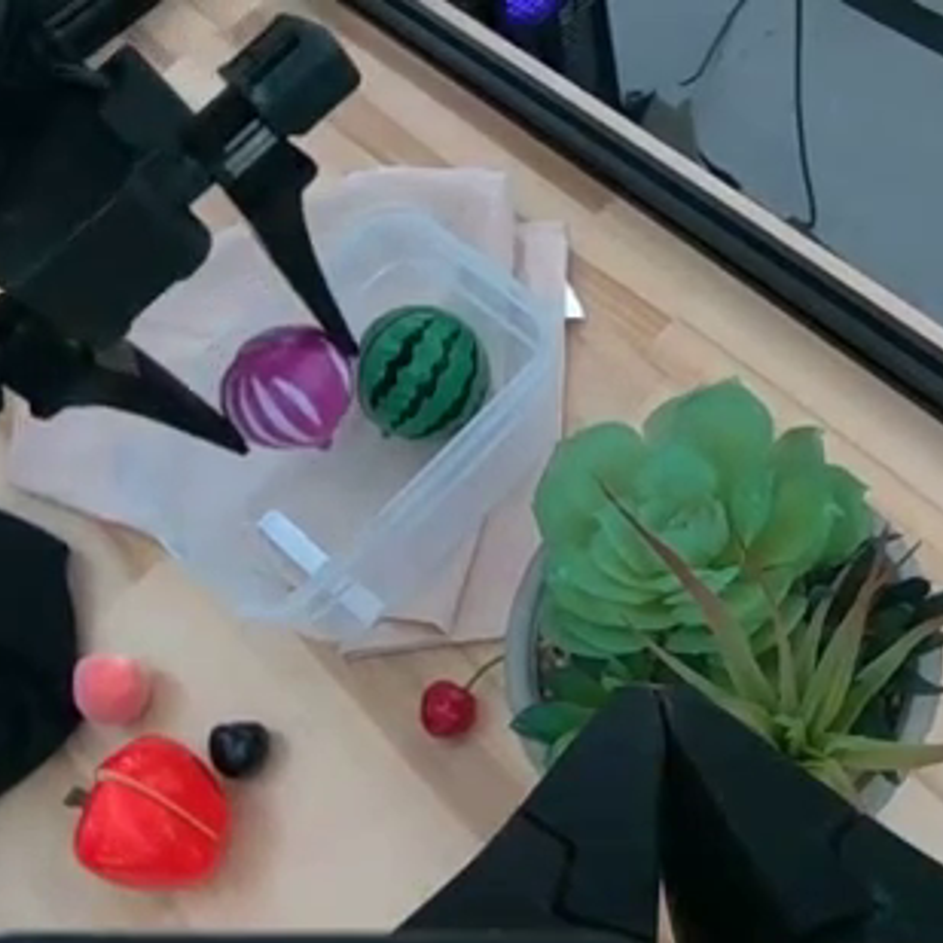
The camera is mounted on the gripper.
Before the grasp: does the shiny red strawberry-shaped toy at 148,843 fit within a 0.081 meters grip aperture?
Yes
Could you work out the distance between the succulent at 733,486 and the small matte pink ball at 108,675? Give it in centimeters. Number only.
29.7
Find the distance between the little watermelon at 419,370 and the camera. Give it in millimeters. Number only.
430
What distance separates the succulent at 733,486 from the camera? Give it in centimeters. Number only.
28.3
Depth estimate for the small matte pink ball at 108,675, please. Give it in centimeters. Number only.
43.1
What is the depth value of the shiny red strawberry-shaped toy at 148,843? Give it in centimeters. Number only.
38.0
